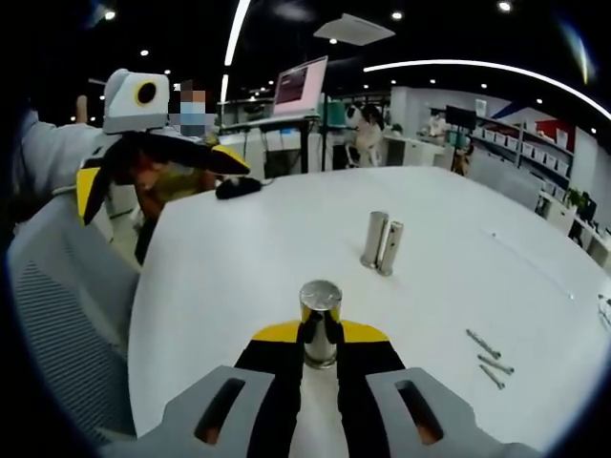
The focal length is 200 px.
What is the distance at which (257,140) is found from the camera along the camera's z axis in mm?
1699

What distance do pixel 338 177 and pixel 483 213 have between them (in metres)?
0.424

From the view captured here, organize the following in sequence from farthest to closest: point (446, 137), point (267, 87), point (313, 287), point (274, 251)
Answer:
point (267, 87) > point (446, 137) > point (274, 251) > point (313, 287)

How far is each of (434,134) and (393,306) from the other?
4.635 meters

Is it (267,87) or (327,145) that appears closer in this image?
(327,145)

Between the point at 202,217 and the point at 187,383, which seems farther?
the point at 202,217

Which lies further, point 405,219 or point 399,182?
point 399,182

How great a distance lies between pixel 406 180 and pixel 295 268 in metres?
0.509

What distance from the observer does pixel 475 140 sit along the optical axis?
10.571 feet

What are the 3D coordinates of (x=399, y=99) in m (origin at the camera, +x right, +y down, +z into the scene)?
(2.261, -3.551, 4.196)

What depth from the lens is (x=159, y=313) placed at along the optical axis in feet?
0.492

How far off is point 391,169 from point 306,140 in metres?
0.390

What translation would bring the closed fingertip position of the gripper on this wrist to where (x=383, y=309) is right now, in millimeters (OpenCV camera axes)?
(61, 11, 49)

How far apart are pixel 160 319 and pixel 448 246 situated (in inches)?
15.21

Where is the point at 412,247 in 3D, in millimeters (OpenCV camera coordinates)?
(139, 21, 263)

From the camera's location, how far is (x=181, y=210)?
0.363 meters

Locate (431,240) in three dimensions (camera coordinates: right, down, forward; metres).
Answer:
(0.182, 0.013, 0.280)

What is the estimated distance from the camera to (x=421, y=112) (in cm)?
409.4

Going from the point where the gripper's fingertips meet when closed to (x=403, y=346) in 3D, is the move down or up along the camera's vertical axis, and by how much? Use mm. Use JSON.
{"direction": "down", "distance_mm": 34}

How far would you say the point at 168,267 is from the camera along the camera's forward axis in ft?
0.693

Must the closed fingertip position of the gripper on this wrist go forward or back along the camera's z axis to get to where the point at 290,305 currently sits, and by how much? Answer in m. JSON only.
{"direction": "forward", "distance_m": 0.054}

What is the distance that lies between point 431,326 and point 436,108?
5.894 metres

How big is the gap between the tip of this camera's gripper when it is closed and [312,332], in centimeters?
3.2

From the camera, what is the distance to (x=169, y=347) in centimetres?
12.1

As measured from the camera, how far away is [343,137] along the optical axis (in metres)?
2.102

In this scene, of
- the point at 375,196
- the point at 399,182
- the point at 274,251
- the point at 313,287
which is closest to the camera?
the point at 313,287

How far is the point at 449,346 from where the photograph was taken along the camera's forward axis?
12.9 centimetres
